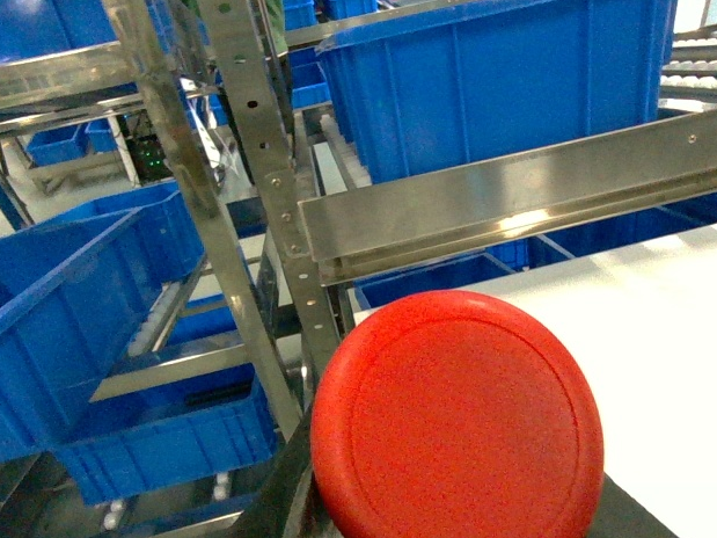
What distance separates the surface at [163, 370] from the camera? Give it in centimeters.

Estimated at 67.3 centimeters.

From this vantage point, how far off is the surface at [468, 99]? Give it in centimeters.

It's about 46.8 centimeters away.

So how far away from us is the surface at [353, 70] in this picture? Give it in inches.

The camera is 17.8 inches from the surface at [353, 70].

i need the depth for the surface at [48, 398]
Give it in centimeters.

It's roughly 53.1 centimeters from the lens.

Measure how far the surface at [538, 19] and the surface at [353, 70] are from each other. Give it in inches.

Around 7.2 inches.

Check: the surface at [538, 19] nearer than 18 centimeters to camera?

Nope

